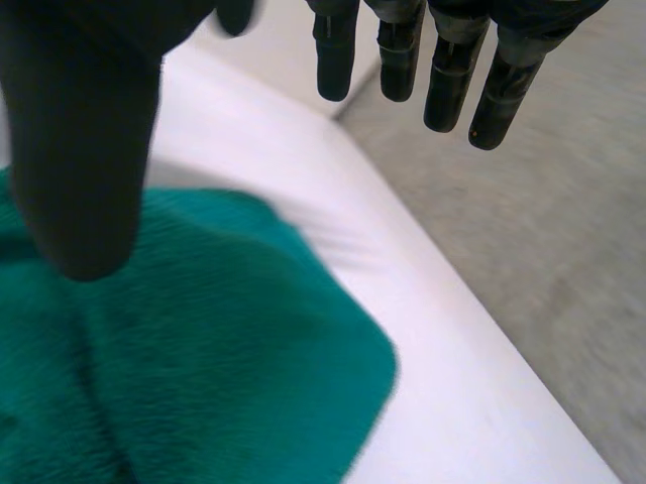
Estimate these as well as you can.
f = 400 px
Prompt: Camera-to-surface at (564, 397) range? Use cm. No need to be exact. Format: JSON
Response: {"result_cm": 57}

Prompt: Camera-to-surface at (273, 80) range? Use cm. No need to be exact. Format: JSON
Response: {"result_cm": 78}

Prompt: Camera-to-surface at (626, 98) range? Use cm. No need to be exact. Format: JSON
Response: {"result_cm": 57}

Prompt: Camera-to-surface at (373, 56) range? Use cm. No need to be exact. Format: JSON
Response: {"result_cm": 86}

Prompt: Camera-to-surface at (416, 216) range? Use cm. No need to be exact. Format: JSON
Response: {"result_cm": 76}

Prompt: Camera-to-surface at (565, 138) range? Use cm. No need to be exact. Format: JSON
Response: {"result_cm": 61}

